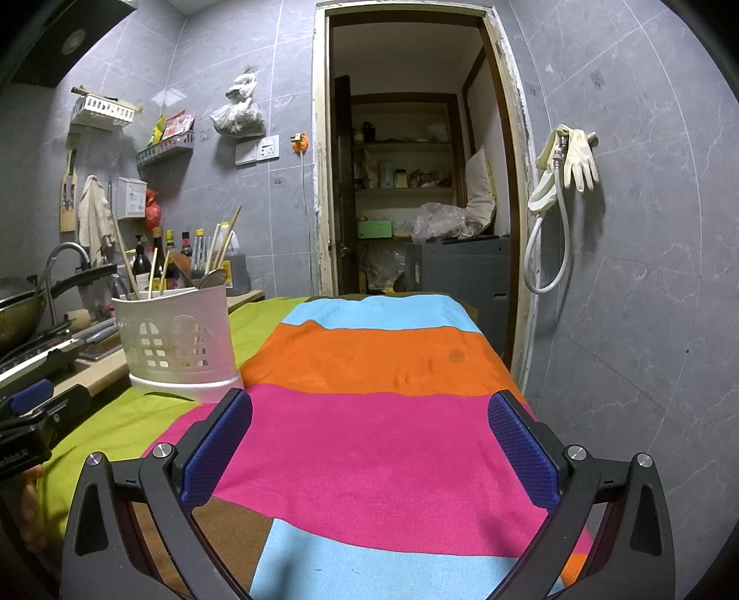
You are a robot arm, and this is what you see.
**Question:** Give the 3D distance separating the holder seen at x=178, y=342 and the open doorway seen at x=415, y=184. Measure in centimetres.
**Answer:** approx. 210.6 cm

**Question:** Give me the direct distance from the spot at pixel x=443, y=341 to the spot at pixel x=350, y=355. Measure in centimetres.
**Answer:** approx. 13.8 cm

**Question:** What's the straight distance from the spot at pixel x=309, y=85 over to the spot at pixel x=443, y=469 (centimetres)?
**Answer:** approx. 111.7 cm

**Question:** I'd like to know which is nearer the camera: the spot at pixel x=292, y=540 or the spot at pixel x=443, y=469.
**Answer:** the spot at pixel x=292, y=540

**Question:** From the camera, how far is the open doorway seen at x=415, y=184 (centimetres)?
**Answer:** approx. 202.4 cm

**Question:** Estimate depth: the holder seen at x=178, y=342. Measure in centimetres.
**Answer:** approx. 26.1 cm

